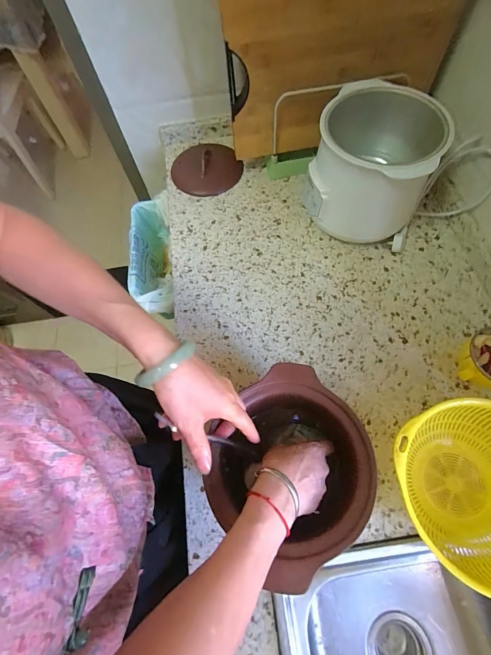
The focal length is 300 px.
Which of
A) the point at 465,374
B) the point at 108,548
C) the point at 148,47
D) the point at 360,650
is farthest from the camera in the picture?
the point at 148,47

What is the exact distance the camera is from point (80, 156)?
196.3 cm

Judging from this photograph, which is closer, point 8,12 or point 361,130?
point 361,130

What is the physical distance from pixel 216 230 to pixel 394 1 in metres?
0.45

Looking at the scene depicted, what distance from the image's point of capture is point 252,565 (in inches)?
9.86

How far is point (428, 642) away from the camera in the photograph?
531 mm

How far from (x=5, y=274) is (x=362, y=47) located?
630mm

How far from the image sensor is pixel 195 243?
0.65 meters

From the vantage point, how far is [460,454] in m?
0.45

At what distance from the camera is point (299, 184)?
70.4 centimetres

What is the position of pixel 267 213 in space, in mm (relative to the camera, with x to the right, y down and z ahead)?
(49, -252, 671)

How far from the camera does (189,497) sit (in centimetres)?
45.5

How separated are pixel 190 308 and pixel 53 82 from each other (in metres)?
1.88

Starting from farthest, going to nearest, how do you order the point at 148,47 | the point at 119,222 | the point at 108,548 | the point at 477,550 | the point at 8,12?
1. the point at 119,222
2. the point at 8,12
3. the point at 148,47
4. the point at 477,550
5. the point at 108,548

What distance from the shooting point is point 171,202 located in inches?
27.83

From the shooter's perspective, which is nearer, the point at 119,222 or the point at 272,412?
the point at 272,412

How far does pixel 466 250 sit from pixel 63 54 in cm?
209.9

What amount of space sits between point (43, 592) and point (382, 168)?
567 millimetres

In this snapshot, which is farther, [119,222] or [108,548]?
[119,222]

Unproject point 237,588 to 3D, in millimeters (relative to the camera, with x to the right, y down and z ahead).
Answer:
(-6, 203, 236)

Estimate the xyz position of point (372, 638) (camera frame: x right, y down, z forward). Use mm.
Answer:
(226, 552, 537)

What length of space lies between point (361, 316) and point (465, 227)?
0.934 feet

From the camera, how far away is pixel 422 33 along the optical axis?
52.3 cm
